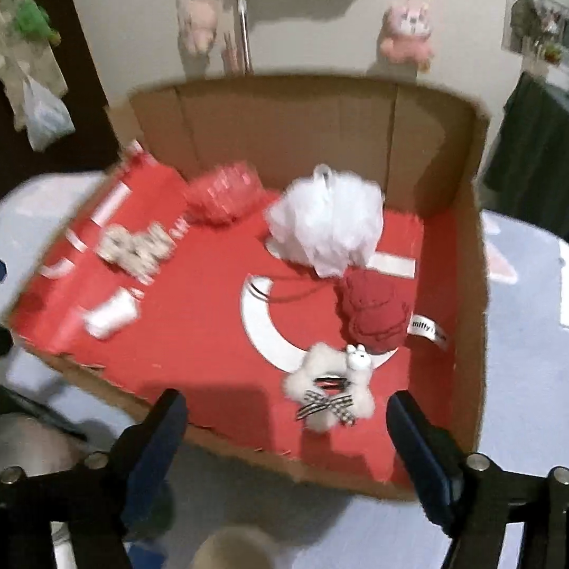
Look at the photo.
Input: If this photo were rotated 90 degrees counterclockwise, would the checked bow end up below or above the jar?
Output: Above.
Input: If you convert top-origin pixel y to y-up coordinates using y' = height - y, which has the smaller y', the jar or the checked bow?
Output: The jar.
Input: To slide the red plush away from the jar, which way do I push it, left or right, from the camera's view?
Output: Right.
